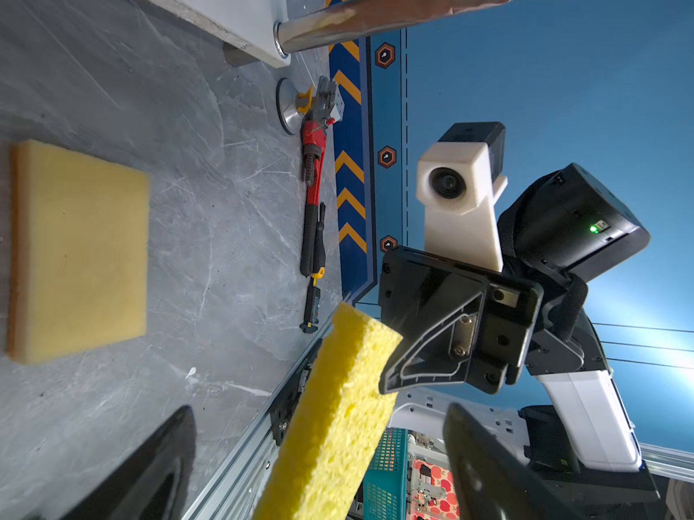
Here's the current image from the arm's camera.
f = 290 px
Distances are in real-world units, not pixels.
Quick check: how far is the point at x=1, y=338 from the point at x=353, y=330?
I'd say 0.200 m.
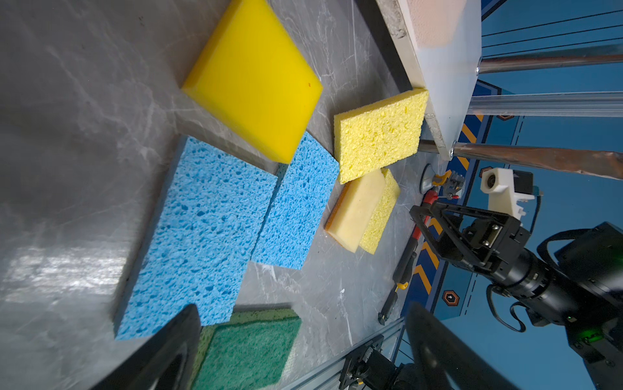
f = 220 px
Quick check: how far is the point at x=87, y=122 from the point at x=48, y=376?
I'd say 0.134 m.
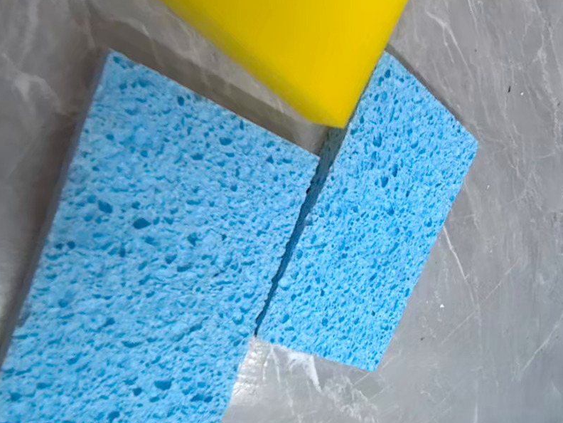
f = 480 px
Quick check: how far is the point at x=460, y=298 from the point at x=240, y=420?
I'd say 0.144 m.
